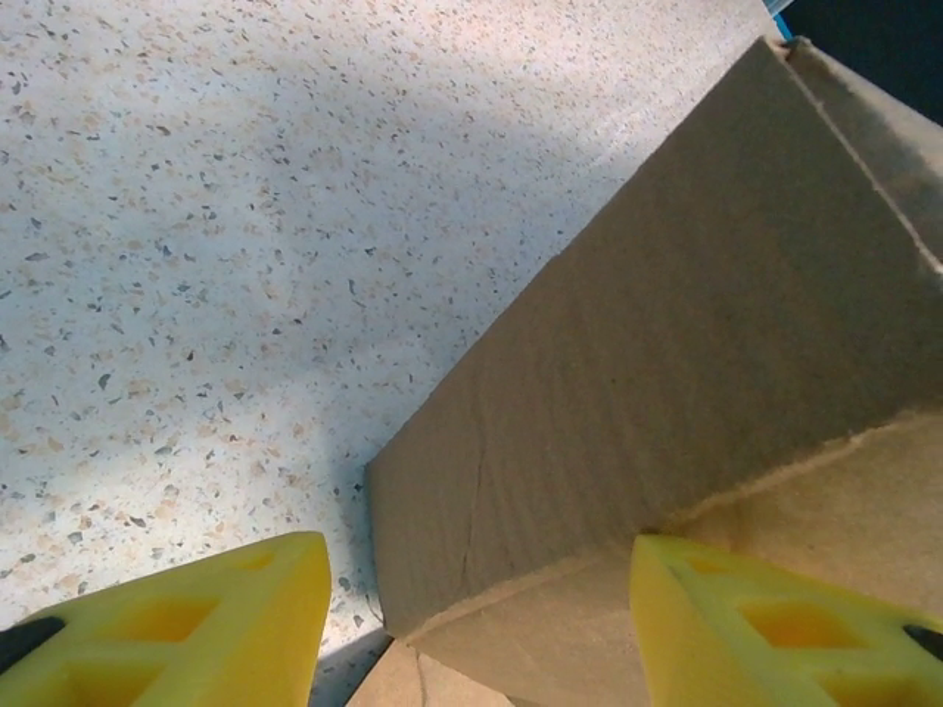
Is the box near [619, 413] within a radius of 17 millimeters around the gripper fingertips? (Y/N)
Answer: N
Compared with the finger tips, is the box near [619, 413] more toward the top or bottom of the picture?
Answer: top
